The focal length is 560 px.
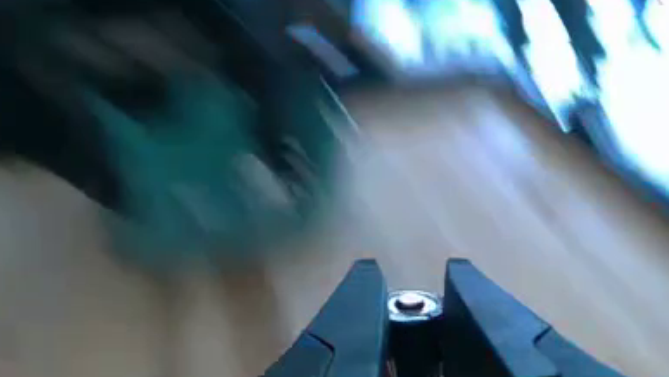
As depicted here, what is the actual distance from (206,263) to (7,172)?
25.3 centimetres

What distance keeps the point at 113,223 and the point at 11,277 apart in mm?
92

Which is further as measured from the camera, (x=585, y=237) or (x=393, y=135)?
(x=393, y=135)

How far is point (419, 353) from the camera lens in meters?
0.087

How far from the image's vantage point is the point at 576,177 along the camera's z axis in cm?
51.1

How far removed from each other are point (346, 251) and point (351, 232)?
0.080 ft

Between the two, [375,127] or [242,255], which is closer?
[242,255]

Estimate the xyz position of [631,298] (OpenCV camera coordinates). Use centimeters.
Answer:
(20.9, 7.7, 38.3)

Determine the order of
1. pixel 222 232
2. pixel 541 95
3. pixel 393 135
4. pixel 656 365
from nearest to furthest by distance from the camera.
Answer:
pixel 656 365, pixel 222 232, pixel 393 135, pixel 541 95

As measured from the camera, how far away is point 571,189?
495 millimetres

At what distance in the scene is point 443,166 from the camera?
1.742ft

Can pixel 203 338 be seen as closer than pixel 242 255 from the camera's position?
Yes

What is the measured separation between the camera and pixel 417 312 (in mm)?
92

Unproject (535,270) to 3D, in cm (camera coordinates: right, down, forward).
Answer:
(14.9, 6.1, 41.0)

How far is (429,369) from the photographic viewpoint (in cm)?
8.6

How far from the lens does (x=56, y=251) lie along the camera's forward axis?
444mm

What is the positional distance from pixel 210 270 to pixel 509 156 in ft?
1.007

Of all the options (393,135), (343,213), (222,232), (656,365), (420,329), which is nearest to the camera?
(420,329)

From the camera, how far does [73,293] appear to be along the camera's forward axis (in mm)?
406

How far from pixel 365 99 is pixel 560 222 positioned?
0.282m

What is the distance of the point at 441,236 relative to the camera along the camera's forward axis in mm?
447

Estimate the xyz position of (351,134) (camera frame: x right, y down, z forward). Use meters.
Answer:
(0.019, -0.057, 0.589)

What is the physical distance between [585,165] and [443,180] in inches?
5.56
